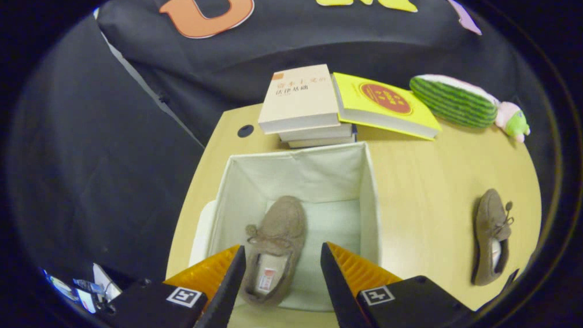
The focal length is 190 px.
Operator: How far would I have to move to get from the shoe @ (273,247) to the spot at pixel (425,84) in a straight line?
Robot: About 57.6 cm.
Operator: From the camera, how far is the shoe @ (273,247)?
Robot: About 29.3 cm.
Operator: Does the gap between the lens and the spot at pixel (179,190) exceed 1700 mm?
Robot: No.
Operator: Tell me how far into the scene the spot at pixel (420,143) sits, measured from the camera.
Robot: About 38.2 cm.
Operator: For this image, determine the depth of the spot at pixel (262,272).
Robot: About 28.0 cm.
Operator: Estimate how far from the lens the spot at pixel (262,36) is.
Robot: About 47.6 cm.
